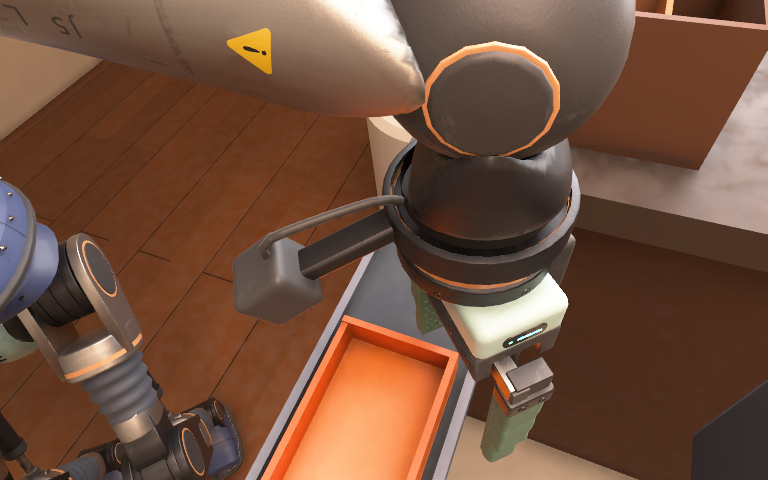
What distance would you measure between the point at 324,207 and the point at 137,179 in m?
0.804

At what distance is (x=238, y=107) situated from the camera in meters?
2.199

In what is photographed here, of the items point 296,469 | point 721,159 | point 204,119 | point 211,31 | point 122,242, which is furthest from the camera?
point 204,119

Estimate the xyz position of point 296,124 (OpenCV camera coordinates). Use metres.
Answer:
(-0.374, -0.493, 2.086)

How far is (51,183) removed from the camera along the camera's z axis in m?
1.992

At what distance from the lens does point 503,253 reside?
0.162 m

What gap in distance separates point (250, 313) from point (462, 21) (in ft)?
0.393

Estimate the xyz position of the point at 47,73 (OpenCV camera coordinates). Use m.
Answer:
(-1.598, -0.791, 2.320)

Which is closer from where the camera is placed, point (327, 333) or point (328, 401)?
point (328, 401)

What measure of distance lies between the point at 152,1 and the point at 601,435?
3.763 ft

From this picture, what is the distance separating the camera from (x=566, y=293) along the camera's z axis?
702 mm

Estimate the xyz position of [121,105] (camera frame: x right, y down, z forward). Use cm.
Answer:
(-123.1, -63.1, 229.1)

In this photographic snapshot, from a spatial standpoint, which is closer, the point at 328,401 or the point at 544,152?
the point at 544,152

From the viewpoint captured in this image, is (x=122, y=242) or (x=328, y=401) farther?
(x=122, y=242)

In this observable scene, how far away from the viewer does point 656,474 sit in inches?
42.04

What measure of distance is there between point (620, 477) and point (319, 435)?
1.076m

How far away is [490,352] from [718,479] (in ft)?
0.650

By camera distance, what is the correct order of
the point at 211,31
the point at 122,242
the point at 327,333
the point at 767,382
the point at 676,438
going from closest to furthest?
the point at 211,31
the point at 767,382
the point at 327,333
the point at 676,438
the point at 122,242

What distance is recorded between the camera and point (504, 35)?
0.326 feet

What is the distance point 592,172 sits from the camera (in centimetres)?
50.4

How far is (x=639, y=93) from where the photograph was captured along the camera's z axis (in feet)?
1.495

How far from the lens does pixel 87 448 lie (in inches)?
51.61

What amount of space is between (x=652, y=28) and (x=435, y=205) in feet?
1.244
